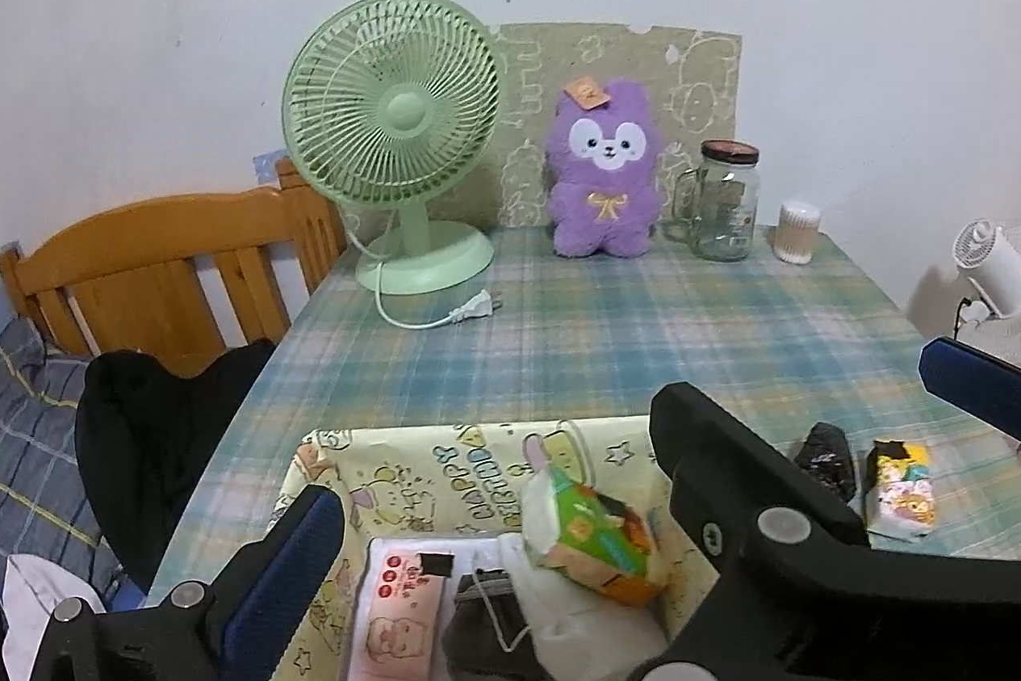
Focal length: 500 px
Reading the objects left to right like words in a sentence, does the purple plush come after or before the small yellow pack at (899,491)?
Before.
If the camera swivels sideways, in which direction, right or left, is the swab tub at (794,233) lost before it is ever centred?
Left.
Which way should I push the purple plush to get it closer to the green fan: right or left, from the camera's view?
Left.
Should a planner that only sees the right half of the picture be able to grasp the swab tub at (794,233)?
Yes.
If the robot collected items in top-down order as shown in the photo, which of the dark pouch or the green fan would be collected earlier?
The green fan.
Suppose the picture is reflected across a vertical line. Would the small yellow pack at (899,491) then sit to the right or left of the pink wipes pack at (395,624)?
Left.
